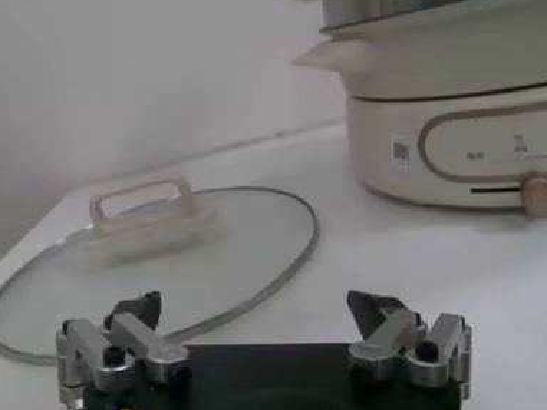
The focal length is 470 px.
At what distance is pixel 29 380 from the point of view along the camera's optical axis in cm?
27.8

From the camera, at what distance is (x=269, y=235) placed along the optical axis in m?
0.404

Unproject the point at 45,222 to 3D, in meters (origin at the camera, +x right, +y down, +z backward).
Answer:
(-0.301, 0.024, -0.596)

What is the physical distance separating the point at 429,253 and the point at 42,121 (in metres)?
0.626

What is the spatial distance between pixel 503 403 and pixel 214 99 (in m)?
0.600

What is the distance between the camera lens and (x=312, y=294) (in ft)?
1.013

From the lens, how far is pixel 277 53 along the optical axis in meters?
0.704

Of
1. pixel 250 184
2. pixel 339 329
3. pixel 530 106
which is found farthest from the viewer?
pixel 250 184

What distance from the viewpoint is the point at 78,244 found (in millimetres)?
485

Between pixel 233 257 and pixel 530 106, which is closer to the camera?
pixel 530 106

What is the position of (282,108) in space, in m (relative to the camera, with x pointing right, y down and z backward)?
(0.012, -0.151, -0.732)

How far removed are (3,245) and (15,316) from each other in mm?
487

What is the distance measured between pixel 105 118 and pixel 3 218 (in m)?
0.253

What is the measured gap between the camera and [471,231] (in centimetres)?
34.0

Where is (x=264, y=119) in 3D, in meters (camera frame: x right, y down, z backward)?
(-0.015, -0.134, -0.737)

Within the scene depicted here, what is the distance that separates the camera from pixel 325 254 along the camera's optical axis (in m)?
0.355

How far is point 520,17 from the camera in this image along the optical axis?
0.289 meters

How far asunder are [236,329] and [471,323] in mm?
131

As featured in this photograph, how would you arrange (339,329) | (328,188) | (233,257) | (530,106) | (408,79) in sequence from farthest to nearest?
(328,188) → (233,257) → (408,79) → (530,106) → (339,329)

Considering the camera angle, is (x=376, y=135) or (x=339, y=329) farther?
(x=376, y=135)

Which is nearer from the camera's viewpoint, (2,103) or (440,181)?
(440,181)

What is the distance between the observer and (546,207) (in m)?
0.323

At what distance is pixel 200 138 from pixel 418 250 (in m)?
0.479
